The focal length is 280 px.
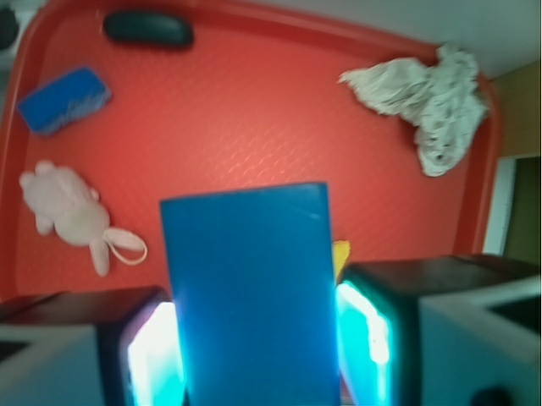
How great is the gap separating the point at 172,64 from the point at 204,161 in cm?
8.1

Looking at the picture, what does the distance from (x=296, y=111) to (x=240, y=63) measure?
5.8 cm

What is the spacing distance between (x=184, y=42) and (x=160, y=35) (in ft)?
0.06

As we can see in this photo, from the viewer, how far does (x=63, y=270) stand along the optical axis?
0.22 meters

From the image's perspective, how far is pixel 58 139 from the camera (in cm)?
21.6

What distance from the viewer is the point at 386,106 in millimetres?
220

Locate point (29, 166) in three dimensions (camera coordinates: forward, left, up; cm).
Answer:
(21.5, 18.7, 3.4)

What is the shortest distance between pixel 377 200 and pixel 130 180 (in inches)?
7.95

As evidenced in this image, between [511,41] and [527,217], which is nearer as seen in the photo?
[511,41]

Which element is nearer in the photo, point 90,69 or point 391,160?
point 90,69

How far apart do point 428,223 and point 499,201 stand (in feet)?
0.25

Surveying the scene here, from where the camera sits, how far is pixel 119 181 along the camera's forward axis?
8.67 inches

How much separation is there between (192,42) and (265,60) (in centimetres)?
5.9

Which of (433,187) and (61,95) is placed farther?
(433,187)

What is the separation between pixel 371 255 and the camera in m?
0.23

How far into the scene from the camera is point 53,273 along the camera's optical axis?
0.729 feet

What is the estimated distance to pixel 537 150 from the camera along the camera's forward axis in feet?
0.61

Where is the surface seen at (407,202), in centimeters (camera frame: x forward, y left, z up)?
(23.2, -12.7, 0.4)

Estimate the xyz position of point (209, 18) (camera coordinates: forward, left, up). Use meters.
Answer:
(0.212, 0.038, 0.149)

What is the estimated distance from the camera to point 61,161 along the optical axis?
21.7 cm

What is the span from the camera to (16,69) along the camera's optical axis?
20.0 centimetres
